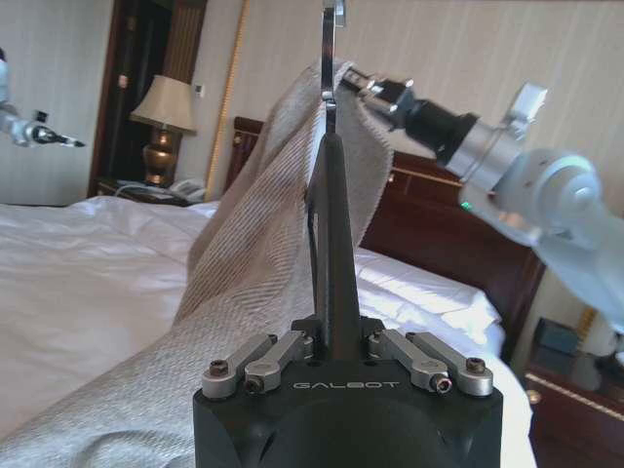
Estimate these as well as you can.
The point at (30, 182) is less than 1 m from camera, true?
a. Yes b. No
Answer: b
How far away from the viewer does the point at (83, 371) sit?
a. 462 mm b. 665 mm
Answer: b
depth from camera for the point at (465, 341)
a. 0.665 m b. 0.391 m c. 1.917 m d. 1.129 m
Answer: d
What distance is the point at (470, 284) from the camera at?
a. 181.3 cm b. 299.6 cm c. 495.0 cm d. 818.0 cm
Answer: a
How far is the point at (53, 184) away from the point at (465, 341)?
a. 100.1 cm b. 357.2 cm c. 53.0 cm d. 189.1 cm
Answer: b
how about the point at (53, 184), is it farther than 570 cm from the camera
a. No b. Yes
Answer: a
